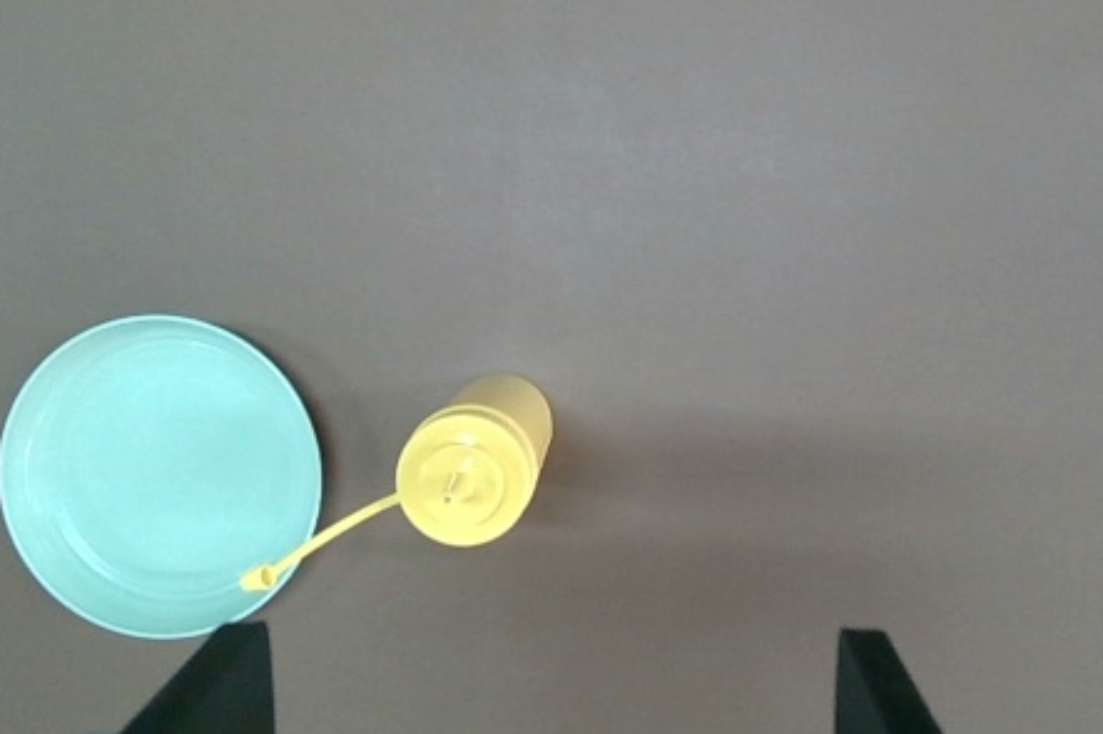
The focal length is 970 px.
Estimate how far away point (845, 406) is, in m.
0.599
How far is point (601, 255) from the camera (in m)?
0.598
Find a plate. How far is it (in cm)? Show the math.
Location: (158, 446)
Opposite edges: (159, 317), (159, 638)
Apparent span = 638 − 317 = 321 px
Actual span ≈ 19.7 cm
Distance = focal length × actual span / apparent span = 970 × 19.7 / 321 = 59.5 cm
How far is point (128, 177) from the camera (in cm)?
60.0
